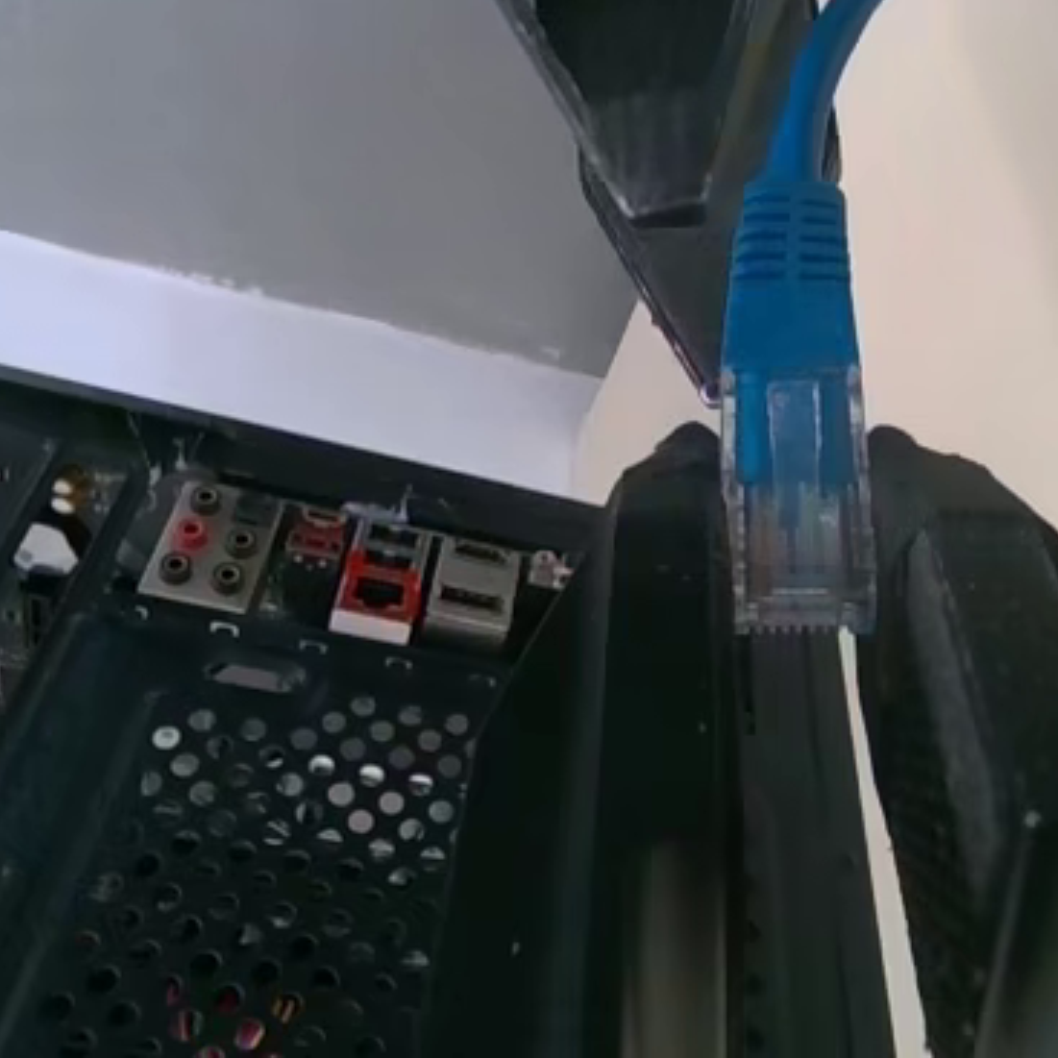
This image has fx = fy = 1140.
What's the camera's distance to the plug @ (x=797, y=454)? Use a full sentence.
The camera sees the plug @ (x=797, y=454) at a depth of 9 cm.
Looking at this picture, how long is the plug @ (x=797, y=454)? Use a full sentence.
Measured end to end, the plug @ (x=797, y=454) is approximately 4 cm.
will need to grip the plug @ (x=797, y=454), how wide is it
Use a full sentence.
The plug @ (x=797, y=454) is roughly 1 cm across.
